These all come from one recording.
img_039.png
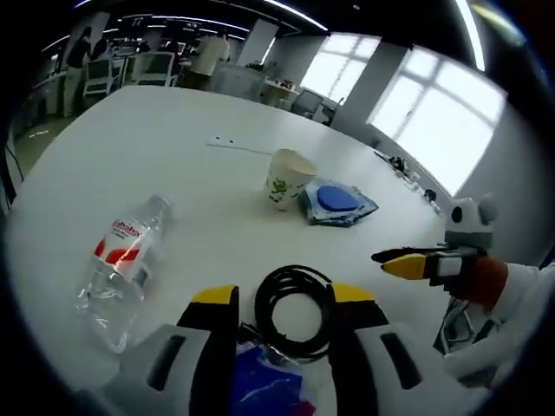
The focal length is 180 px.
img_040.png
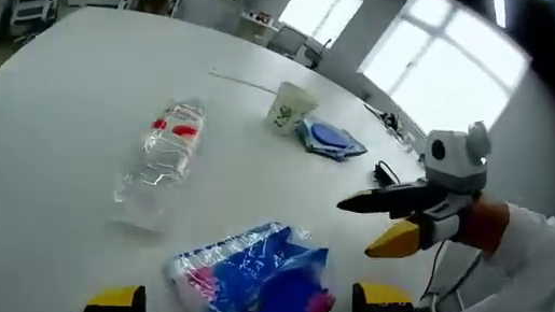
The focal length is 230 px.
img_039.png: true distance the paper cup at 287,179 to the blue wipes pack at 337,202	15.2 centimetres
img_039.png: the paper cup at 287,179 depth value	25.6 centimetres
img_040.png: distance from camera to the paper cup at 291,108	35.3 centimetres
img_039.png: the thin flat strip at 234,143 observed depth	40.8 centimetres
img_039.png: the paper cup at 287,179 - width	6.2 centimetres
